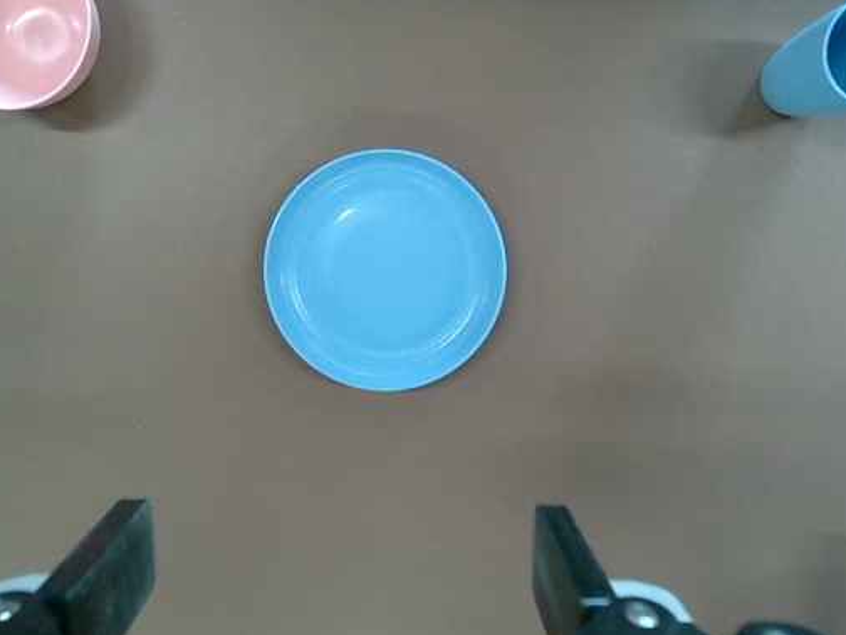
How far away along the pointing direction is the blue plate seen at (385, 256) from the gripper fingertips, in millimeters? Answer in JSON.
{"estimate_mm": 397}

